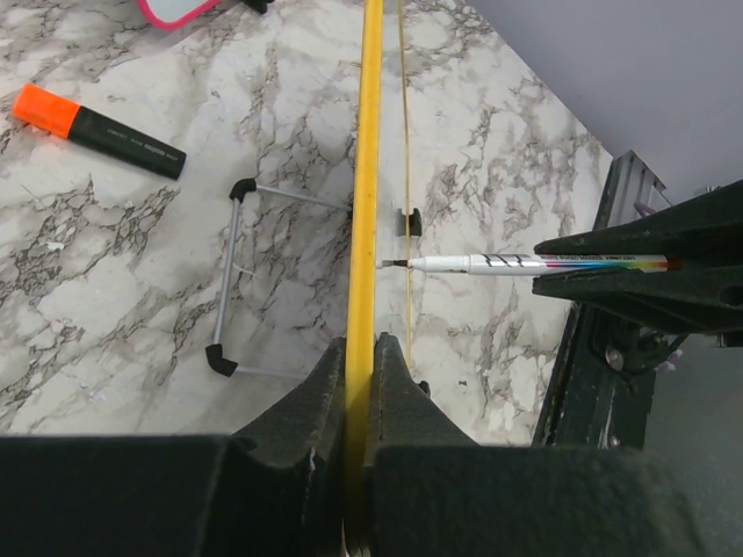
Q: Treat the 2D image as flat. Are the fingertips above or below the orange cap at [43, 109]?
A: Below.
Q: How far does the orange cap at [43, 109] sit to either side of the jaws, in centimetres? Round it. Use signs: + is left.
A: 21
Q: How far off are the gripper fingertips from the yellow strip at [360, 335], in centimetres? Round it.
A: 3
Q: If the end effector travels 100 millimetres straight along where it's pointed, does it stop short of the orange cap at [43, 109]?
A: Yes.
